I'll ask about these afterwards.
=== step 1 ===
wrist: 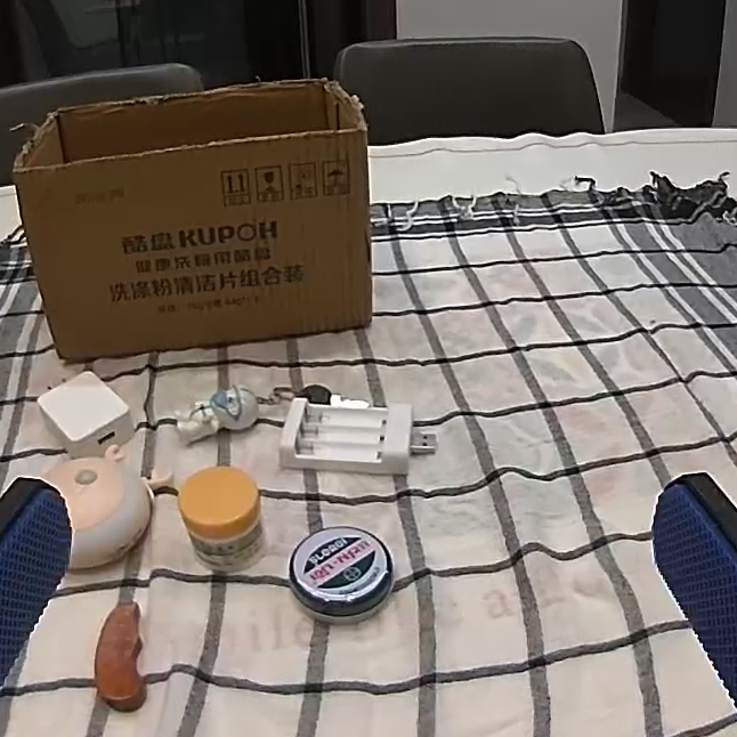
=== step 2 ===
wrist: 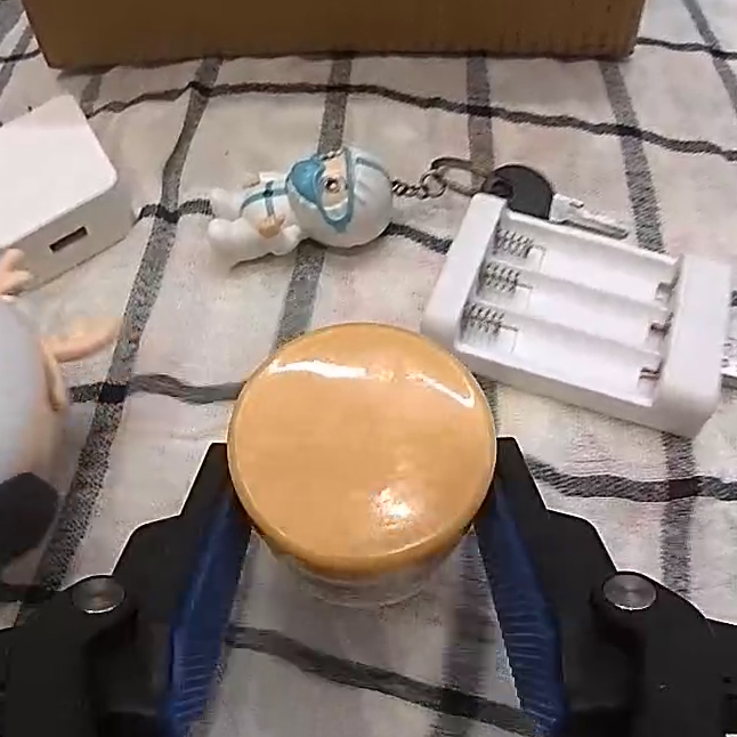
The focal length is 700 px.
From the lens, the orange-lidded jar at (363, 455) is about 0.10m away.
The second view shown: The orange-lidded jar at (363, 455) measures 0.04m across.
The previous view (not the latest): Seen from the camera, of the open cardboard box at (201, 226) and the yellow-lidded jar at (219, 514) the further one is the open cardboard box.
